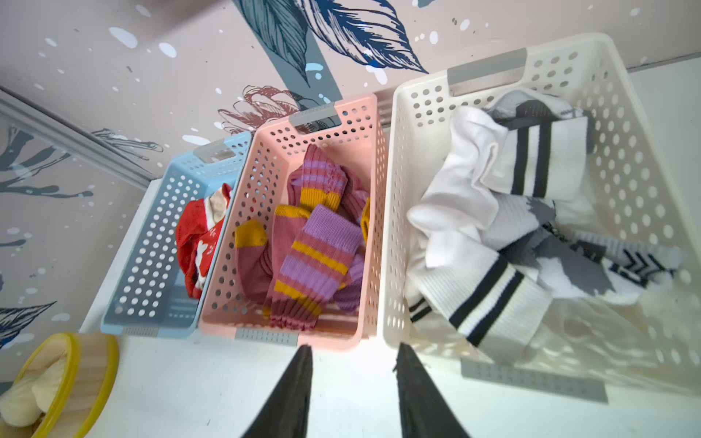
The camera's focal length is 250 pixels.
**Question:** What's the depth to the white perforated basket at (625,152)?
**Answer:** about 0.202m

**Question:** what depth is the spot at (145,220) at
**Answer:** about 0.430m

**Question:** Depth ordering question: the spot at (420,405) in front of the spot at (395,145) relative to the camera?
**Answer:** yes

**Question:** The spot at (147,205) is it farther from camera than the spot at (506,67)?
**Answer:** yes

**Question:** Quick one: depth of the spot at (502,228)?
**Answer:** about 0.235m

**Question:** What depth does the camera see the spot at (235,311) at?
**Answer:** about 0.332m

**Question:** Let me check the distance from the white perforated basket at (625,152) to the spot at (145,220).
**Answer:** about 0.632m

